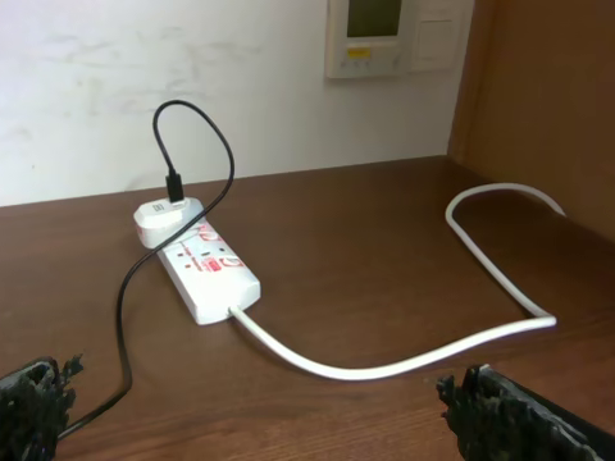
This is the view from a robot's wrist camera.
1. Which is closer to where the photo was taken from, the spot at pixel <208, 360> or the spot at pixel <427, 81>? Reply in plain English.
Looking at the spot at pixel <208, 360> and the spot at pixel <427, 81>, what sits nearer the lens is the spot at pixel <208, 360>.
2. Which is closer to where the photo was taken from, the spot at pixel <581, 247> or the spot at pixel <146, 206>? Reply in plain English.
Looking at the spot at pixel <581, 247> and the spot at pixel <146, 206>, what sits nearer the lens is the spot at pixel <146, 206>.
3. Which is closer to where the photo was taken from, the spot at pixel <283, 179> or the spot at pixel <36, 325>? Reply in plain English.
Looking at the spot at pixel <283, 179> and the spot at pixel <36, 325>, what sits nearer the lens is the spot at pixel <36, 325>.
